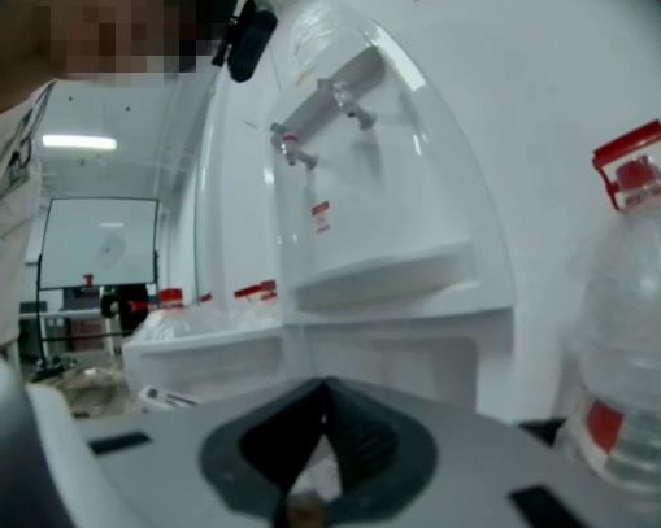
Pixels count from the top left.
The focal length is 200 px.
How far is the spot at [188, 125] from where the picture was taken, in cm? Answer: Depth: 237.0 cm.
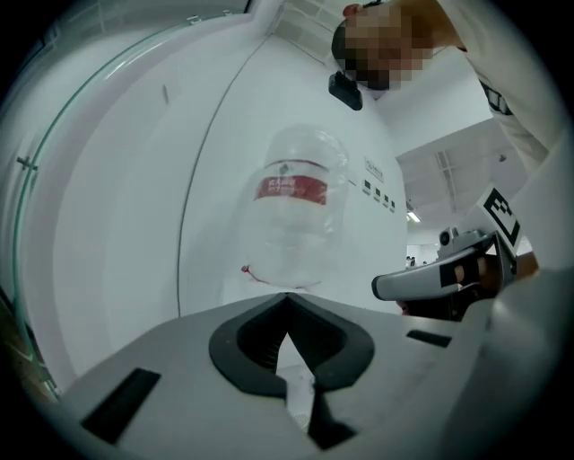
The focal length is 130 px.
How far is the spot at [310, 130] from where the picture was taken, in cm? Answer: Depth: 32.4 cm.
